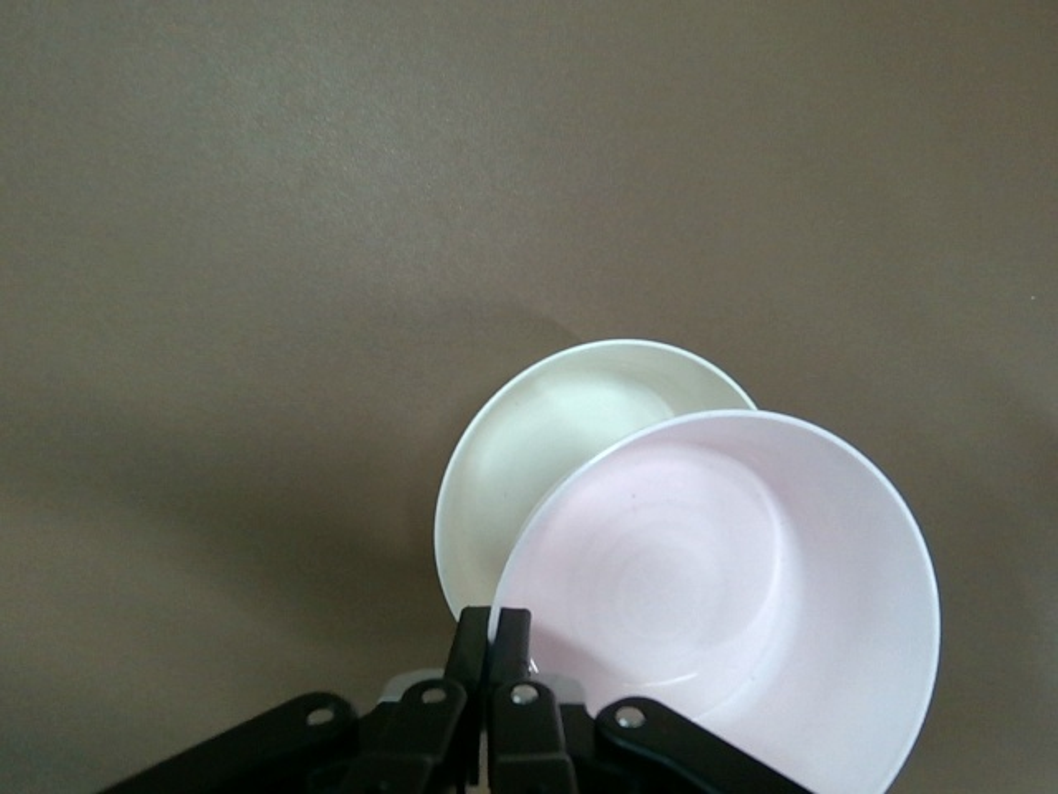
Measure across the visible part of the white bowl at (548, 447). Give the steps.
Physical size ≈ 11.3 cm
Edges: (433, 540), (690, 352)
Size in pixels = √((690 − 433)² + (540 − 352)²) = 318 px
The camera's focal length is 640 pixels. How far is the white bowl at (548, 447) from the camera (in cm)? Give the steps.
Depth = focal length × physical size ÷ size in pixels = 640 × 11.3 ÷ 318 = 22.7 cm
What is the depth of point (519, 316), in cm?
23.4
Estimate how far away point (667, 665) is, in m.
0.18
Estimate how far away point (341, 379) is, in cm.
22.2
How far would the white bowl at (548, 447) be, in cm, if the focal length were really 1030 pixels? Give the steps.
Depth = focal length × physical size ÷ size in pixels = 1030 × 11.3 ÷ 318 = 36.6 cm
